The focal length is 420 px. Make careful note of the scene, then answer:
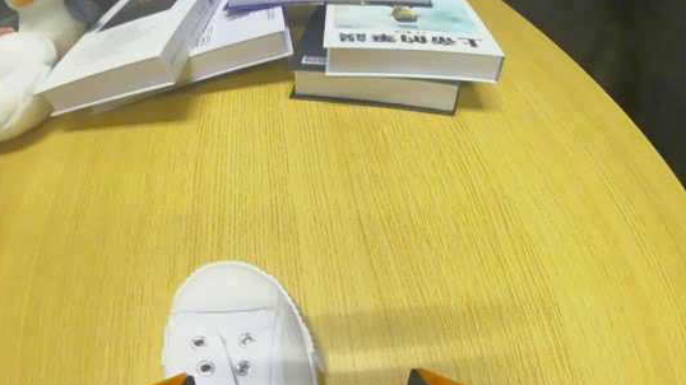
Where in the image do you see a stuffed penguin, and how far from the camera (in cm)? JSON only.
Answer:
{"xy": [14, 58], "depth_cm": 34.2}

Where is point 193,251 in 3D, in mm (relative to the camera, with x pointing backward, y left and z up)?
(-298, 112, -51)

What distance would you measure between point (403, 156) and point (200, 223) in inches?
7.06

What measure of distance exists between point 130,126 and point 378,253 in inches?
11.44

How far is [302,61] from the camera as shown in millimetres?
390

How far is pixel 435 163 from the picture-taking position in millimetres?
349

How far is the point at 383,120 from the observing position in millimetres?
383

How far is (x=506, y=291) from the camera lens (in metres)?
0.27

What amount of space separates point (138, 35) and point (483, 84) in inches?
14.46

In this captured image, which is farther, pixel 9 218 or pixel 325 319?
pixel 9 218

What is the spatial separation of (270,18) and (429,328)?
37.2 centimetres

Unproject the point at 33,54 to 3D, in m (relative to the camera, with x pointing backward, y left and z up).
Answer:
(-0.358, 0.345, 0.192)

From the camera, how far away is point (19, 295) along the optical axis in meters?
0.27

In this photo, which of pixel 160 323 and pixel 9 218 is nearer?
pixel 160 323

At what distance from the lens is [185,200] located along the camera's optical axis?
0.33 m

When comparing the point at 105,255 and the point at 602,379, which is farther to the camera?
the point at 105,255

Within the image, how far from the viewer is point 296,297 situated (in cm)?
27.3

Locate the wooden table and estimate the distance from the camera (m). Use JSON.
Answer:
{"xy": [492, 255], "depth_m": 0.291}

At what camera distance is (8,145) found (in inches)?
15.08
